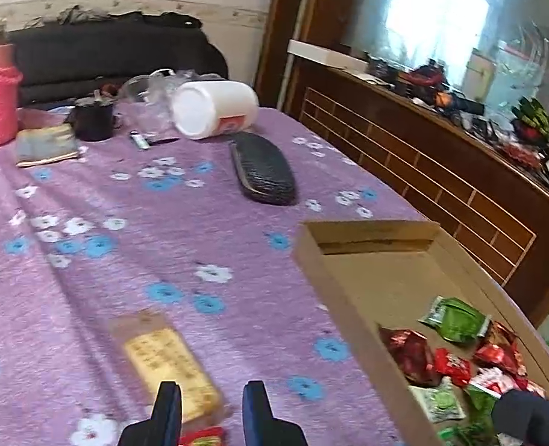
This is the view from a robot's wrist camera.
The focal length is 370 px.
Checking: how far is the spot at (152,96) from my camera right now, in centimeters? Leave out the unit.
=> 51.3
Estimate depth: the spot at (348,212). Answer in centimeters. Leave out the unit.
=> 44.7
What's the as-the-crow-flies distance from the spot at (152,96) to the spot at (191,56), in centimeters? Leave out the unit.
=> 107.1
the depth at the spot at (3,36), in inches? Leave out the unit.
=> 14.2
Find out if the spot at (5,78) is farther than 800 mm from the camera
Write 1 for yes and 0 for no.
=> 0
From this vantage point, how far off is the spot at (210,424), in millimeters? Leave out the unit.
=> 186
